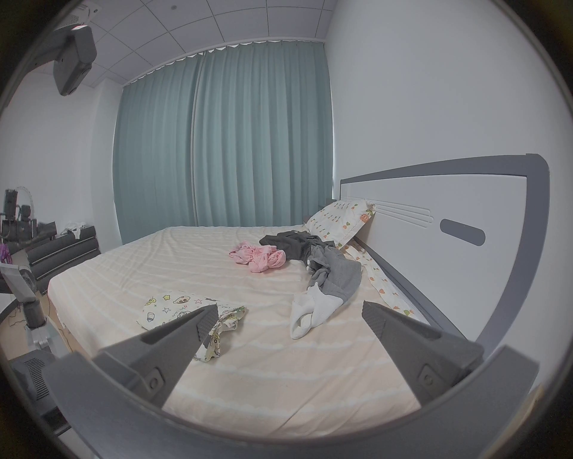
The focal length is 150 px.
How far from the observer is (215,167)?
65.43 inches

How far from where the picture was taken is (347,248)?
0.826 meters

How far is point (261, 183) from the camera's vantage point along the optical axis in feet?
5.697

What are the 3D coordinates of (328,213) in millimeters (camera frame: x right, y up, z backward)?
(340, 129, -1217)

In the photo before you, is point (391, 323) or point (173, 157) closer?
point (391, 323)

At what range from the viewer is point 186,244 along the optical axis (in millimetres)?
1034

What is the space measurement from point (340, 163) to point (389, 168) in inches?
34.41

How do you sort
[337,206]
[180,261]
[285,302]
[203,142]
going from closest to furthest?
1. [285,302]
2. [180,261]
3. [337,206]
4. [203,142]

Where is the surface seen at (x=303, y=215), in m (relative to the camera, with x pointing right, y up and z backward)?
(0.218, 0.178, -1.922)

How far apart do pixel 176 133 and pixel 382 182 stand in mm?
2285

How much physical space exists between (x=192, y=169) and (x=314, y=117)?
159.5 centimetres

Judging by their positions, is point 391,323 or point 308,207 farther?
point 308,207

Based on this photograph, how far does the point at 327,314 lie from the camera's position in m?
0.388

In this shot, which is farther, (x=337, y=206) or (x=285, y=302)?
(x=337, y=206)

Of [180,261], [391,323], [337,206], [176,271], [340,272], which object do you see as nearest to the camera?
[391,323]

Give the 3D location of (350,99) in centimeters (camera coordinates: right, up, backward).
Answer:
(53.3, 107.8, -98.5)

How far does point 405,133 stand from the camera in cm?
47.9

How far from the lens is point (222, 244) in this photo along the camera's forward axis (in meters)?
1.043

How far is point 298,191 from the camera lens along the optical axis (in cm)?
180.6

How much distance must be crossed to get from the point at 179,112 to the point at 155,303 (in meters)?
2.261

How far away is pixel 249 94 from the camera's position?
4.733ft

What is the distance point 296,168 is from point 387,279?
4.937ft

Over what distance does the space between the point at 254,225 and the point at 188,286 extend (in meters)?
1.327
